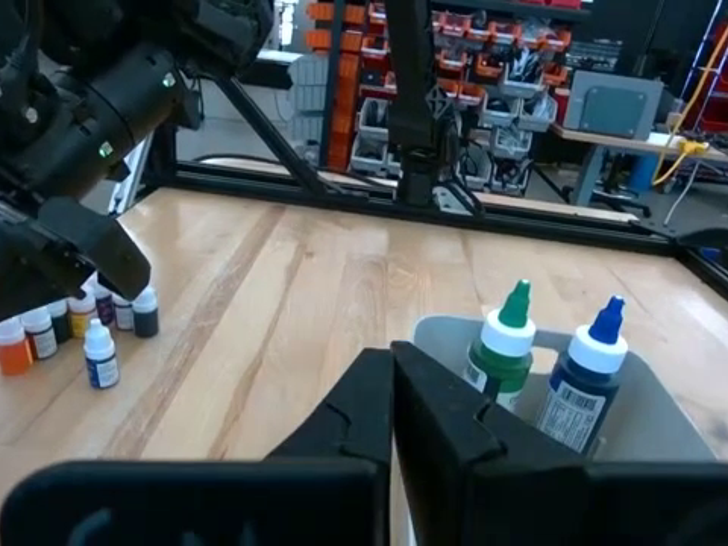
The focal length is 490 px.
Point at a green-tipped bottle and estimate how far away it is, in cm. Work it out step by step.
Pixel: (499, 354)
Edges: (482, 330), (530, 350)
Size in the image = √((530 − 482)² + (350 − 330)²) = 52 px
Real size ≈ 2.7 cm
Depth = focal length × real size ÷ size in the image = 490 × 2.7 ÷ 52 = 25.4 cm
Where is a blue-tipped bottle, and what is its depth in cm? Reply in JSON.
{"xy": [584, 385], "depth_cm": 26.6}
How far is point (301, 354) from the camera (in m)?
0.388
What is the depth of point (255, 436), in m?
0.308
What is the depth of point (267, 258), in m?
0.530
